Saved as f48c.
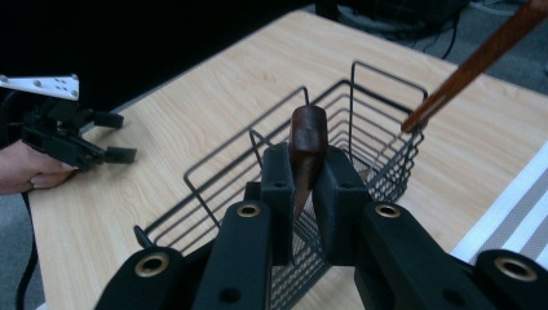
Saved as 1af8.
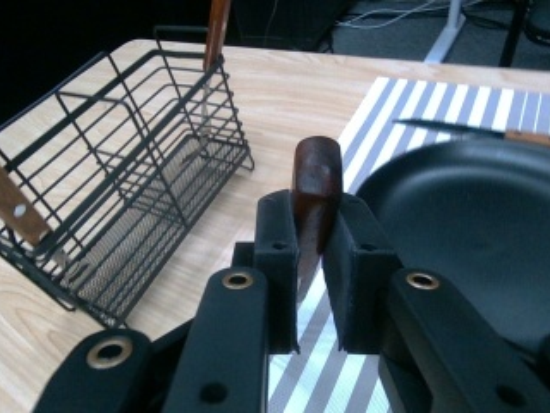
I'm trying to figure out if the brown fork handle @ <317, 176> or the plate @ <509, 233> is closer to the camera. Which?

the brown fork handle

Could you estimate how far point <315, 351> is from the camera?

about 10.1 inches

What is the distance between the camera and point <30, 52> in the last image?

about 48.4 inches

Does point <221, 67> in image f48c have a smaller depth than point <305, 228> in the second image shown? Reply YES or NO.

NO

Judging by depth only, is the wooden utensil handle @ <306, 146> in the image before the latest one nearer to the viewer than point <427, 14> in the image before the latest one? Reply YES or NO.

YES

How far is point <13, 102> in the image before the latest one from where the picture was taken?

about 13.5 inches

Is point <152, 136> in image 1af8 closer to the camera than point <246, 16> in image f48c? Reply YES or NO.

YES

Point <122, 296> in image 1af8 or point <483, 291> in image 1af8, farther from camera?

point <122, 296> in image 1af8

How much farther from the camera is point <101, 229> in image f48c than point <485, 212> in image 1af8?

2.1 inches

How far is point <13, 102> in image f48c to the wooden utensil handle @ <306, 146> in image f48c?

about 16.5 inches

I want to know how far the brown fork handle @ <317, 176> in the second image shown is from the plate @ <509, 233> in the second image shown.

about 10.1 inches

